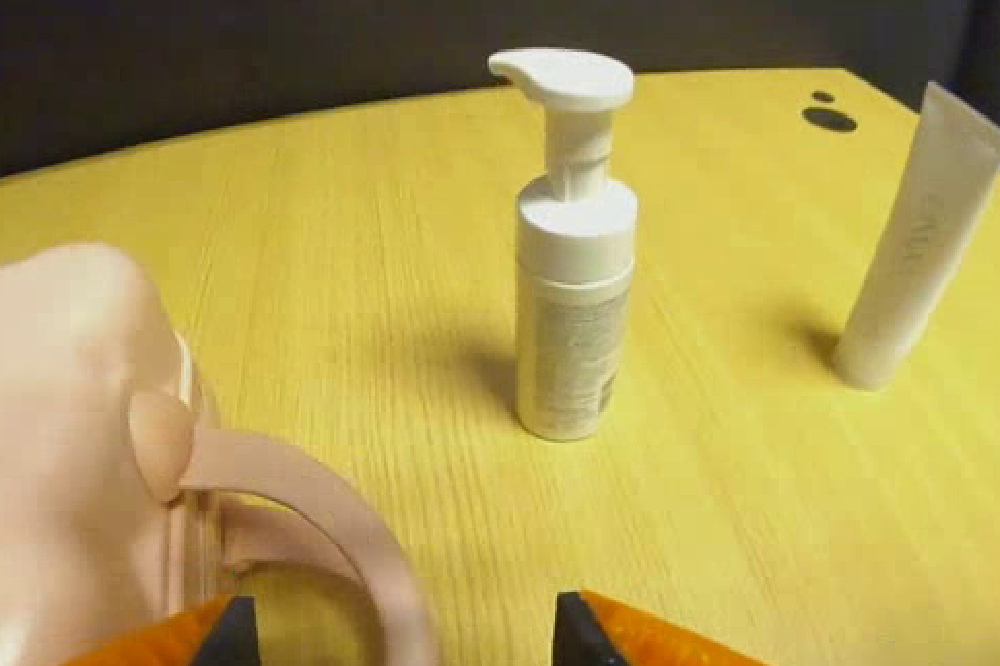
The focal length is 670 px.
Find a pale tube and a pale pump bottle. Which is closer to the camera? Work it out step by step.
Pale tube: pixel (953, 165), depth ≈ 19.8 cm
Pale pump bottle: pixel (578, 207), depth ≈ 22.8 cm
Comparison: 19.8 < 22.8
Closer to the camera: pale tube
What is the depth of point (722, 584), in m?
0.235
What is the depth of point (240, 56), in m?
0.526
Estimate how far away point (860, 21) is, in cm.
54.8
